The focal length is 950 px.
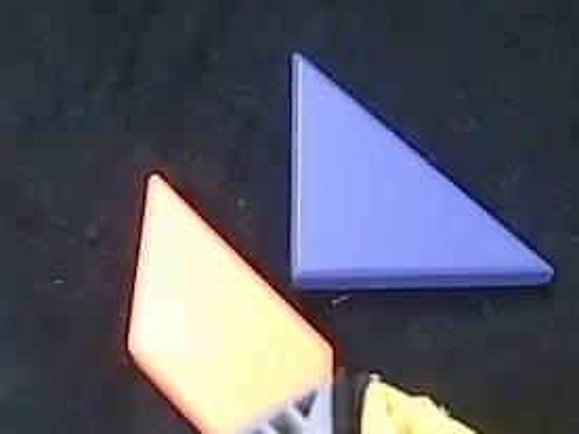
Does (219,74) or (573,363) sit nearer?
(573,363)

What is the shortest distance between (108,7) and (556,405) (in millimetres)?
126

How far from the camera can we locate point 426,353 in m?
0.177

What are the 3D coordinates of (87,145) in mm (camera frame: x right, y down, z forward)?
(-40, -14, 199)

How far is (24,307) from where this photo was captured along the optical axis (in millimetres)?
185

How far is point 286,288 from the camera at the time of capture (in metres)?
0.184

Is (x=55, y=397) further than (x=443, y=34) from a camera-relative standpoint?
No

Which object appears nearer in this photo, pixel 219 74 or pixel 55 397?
pixel 55 397

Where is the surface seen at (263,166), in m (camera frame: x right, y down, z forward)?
(-0.005, -0.010, 0.195)

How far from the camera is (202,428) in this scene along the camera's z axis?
168 mm

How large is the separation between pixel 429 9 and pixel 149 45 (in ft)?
0.199

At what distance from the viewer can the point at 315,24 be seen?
8.24 inches

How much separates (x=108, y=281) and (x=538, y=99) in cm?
9.5

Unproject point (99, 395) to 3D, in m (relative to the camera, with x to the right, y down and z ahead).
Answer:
(-0.034, 0.032, 0.177)

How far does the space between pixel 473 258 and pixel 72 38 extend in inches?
3.84

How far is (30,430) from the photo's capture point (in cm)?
17.5

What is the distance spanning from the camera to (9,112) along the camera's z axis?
0.203 metres

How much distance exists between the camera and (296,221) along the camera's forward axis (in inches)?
7.23

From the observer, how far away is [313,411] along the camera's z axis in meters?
0.129

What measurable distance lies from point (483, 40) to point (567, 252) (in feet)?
0.170

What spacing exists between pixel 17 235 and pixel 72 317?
21mm
